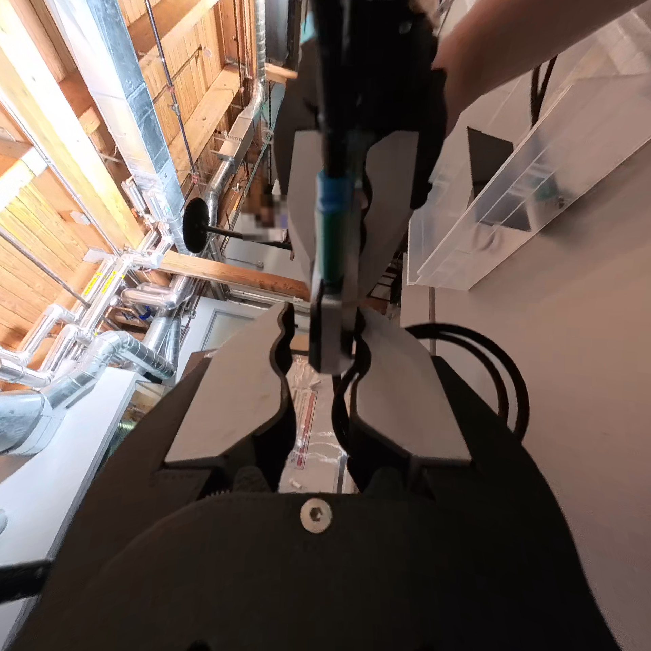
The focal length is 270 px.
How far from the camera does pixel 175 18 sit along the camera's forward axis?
124.19 inches

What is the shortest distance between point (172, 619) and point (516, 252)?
1.467 feet

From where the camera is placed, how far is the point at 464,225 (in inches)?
12.93

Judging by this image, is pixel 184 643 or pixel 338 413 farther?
pixel 338 413

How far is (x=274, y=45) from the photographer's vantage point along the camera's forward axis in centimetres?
499.1

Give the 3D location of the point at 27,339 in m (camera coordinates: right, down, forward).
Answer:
(-2.395, 0.113, 2.196)

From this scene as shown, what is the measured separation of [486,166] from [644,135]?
157mm

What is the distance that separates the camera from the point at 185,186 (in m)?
3.986

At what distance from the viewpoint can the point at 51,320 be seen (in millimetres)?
2317

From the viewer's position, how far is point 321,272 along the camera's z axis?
95 mm

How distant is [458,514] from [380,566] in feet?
0.062

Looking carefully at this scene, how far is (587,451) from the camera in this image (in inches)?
8.98

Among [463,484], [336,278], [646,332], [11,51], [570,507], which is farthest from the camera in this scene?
[11,51]

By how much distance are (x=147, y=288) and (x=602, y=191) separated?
3.922m

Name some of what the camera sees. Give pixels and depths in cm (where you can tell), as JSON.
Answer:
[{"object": "beige table", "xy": [563, 422], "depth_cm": 25.3}, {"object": "coiled black cable", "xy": [493, 370]}, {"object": "green-and-blue plug", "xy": [331, 218], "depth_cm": 8.1}, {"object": "HDMI switch", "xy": [327, 334], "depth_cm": 10.1}, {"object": "clear plastic organiser box", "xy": [511, 211]}]

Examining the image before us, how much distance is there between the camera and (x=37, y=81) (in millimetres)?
1693

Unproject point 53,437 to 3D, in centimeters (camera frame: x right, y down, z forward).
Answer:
(-225.1, 92.3, 225.7)

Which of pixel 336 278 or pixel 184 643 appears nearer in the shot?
pixel 184 643
